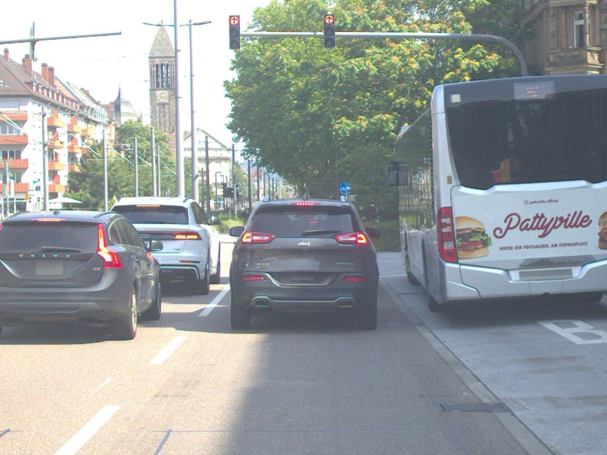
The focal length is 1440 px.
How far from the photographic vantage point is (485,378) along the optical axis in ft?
43.0

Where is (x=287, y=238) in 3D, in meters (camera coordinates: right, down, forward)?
(-0.20, 0.12, 17.26)

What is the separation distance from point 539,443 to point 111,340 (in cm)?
806

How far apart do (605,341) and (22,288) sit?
6.36m

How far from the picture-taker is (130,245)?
53.6 ft

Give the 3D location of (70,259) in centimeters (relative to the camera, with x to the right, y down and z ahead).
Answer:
(-257, 34, 1590)

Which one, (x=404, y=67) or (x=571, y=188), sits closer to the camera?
(x=571, y=188)

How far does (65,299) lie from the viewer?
1579cm

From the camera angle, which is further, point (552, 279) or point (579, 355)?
point (552, 279)

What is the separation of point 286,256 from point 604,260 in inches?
151

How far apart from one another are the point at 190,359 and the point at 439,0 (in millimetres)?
65263

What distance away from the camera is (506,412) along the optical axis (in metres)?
10.8

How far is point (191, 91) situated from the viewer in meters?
56.0

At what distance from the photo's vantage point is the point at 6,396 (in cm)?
1171

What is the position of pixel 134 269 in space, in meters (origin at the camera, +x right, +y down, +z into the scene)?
(-1.88, 0.47, 16.11)

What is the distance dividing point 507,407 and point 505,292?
6374mm

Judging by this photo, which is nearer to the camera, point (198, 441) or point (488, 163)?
point (198, 441)

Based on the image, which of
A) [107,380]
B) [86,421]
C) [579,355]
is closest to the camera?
[86,421]

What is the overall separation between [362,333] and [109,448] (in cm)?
850

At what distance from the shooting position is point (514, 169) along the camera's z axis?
17399 mm

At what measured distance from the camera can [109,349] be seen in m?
15.5

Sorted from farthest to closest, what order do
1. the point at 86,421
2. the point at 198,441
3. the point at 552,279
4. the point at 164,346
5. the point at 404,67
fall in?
the point at 404,67, the point at 552,279, the point at 164,346, the point at 86,421, the point at 198,441

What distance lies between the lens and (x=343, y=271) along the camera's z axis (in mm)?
17266
